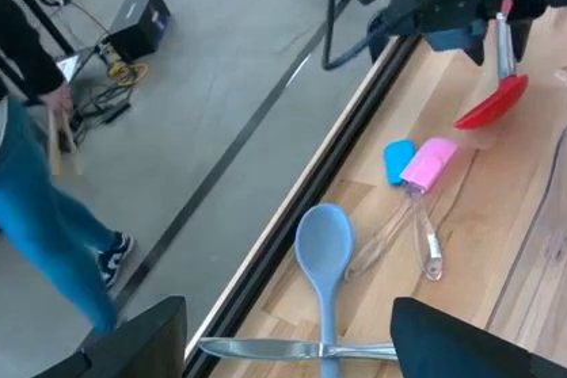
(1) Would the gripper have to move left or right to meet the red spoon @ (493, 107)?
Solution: Right, I think.
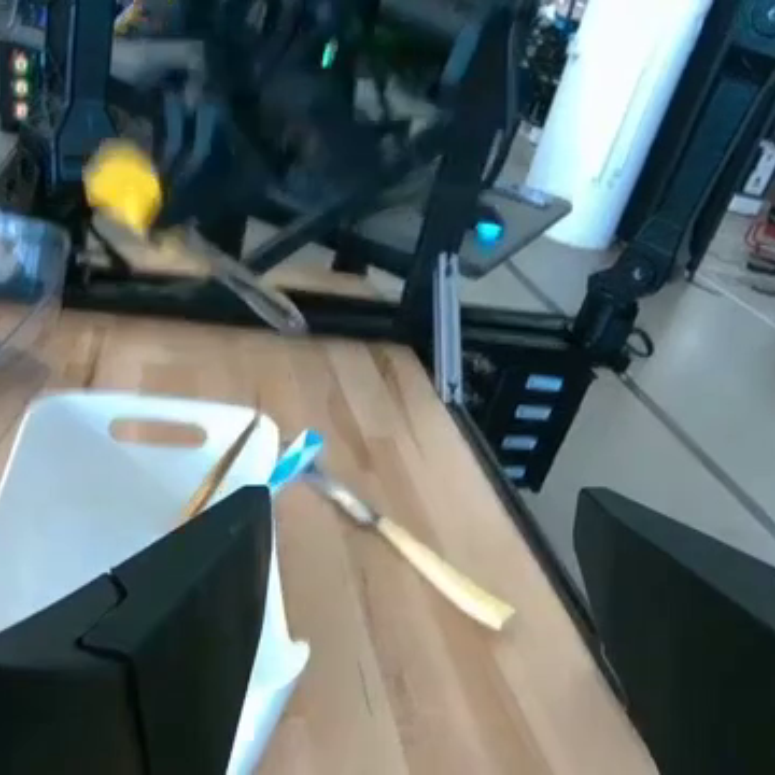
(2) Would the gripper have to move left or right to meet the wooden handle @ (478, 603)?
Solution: Right, I think.
